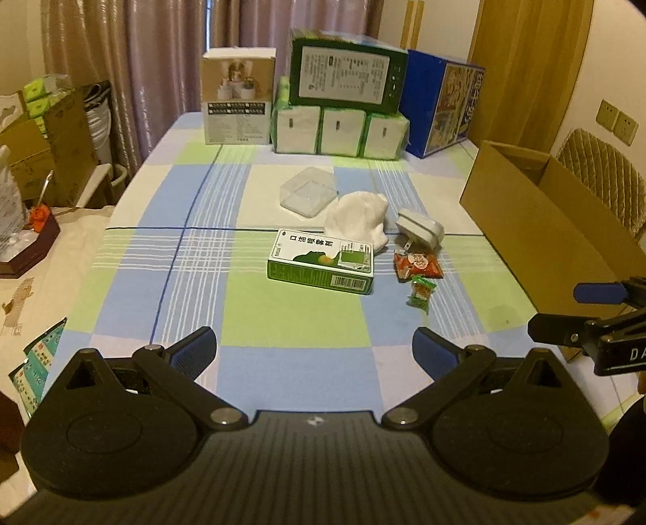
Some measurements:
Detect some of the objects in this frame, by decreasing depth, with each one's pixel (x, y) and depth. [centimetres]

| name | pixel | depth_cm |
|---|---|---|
| green and white box | [385, 137] | 53.6 |
| green and white box | [341, 133] | 52.7 |
| green and white box | [294, 129] | 51.3 |
| blue box | [439, 95] | 49.9 |
| brown and white box | [237, 83] | 46.7 |
| dark green box | [366, 73] | 44.9 |
| clear plastic container | [309, 192] | 43.2 |
| white cloth | [359, 216] | 37.5 |
| red snack packet | [418, 262] | 36.0 |
| green packet | [422, 287] | 33.5 |
| green and white box | [307, 258] | 32.7 |
| open cardboard box | [554, 235] | 29.6 |

